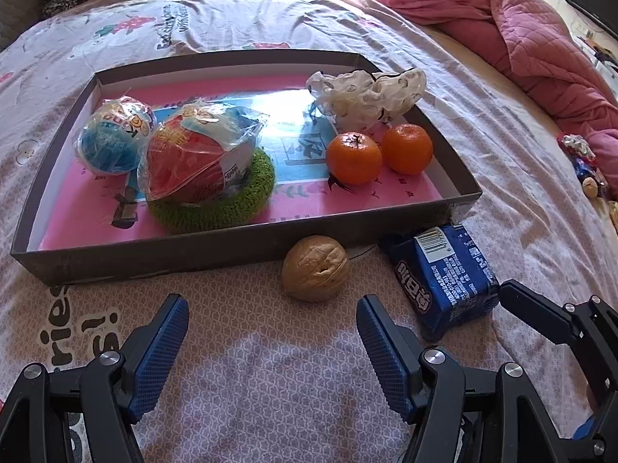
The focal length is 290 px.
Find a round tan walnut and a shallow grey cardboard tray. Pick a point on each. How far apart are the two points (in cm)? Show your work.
Round tan walnut: pixel (315, 268), depth ≈ 13.2 cm
Shallow grey cardboard tray: pixel (233, 251), depth ≈ 14.4 cm
Offset in the image plane ≈ 4.0 cm
Depth offset = 14.4 - 13.2 = 1.2 cm
Straight-line distance = sqrt(offset in the image plane^2 + depth offset^2) = sqrt(4.0^2 + 1.2^2) = 4.2 cm
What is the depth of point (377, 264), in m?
0.161
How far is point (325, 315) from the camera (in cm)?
14.0
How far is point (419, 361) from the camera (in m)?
0.072
